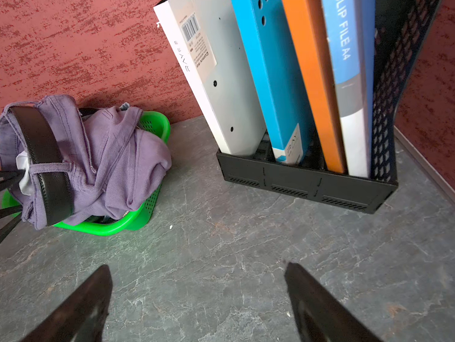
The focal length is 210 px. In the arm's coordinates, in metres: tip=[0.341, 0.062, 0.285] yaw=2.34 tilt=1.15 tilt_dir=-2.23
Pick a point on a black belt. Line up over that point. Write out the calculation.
Black belt: pixel (45, 159)
Going straight down, the gripper lands at: (254, 319)
Offset right in the image ≈ -0.243 m
Offset up in the image ≈ 0.162 m
Image right, in the arm's axes = (cos(yaw), sin(yaw)) = (cos(2.34), sin(2.34)) = (-0.696, 0.718)
Image up, in the arm's axes = (-sin(yaw), cos(yaw)) = (-0.718, -0.696)
Move = offset right * image right + offset up * image up = -0.243 * (-0.696, 0.718) + 0.162 * (-0.718, -0.696) = (0.053, -0.287) m
New position = tip + move = (0.341, 0.062) + (0.053, -0.287) = (0.394, -0.225) m
Length of the move = sqrt(0.053^2 + (-0.287)^2) = 0.292 m
Lined up before the move (within 0.02 m)? 0.292 >= 0.02, so no
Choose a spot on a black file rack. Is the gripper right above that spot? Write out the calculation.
Black file rack: pixel (304, 187)
Going straight down, the gripper lands at: (254, 319)
Offset right in the image ≈ 0.113 m
Offset up in the image ≈ 0.164 m
Image right, in the arm's axes = (cos(yaw), sin(yaw)) = (cos(2.34), sin(2.34)) = (-0.696, 0.718)
Image up, in the arm's axes = (-sin(yaw), cos(yaw)) = (-0.718, -0.696)
Move = offset right * image right + offset up * image up = 0.113 * (-0.696, 0.718) + 0.164 * (-0.718, -0.696) = (-0.196, -0.033) m
New position = tip + move = (0.341, 0.062) + (-0.196, -0.033) = (0.145, 0.029) m
Length of the move = sqrt((-0.196)^2 + (-0.033)^2) = 0.199 m
Lined up (within 0.02 m)? 0.199 >= 0.02, so no
